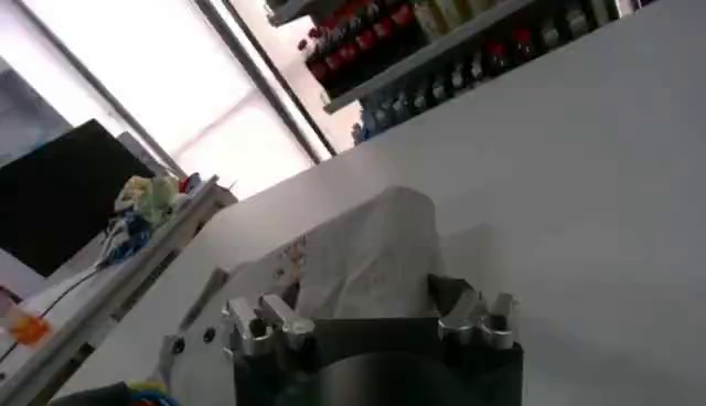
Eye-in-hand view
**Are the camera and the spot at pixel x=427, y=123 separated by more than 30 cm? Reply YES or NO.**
YES

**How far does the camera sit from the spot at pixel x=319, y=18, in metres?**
The camera is 1.548 m from the spot at pixel x=319, y=18.

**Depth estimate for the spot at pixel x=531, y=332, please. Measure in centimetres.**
Roughly 18.3 cm.

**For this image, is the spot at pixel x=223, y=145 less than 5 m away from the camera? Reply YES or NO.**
YES

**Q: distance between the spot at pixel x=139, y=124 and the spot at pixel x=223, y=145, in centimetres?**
Best guess: 71.9 cm.

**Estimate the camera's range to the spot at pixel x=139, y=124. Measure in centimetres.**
Its depth is about 273.4 cm.

